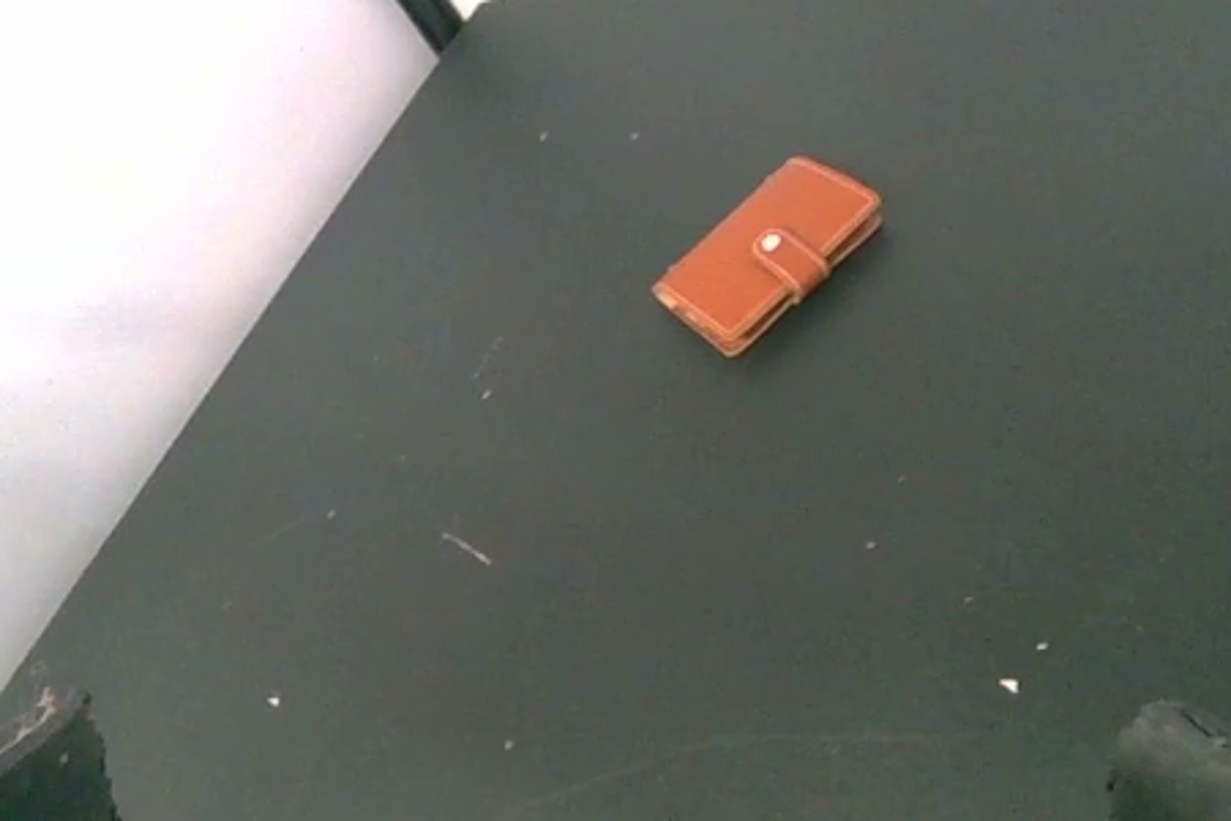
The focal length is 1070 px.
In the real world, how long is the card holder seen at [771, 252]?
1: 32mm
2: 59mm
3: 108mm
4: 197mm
3
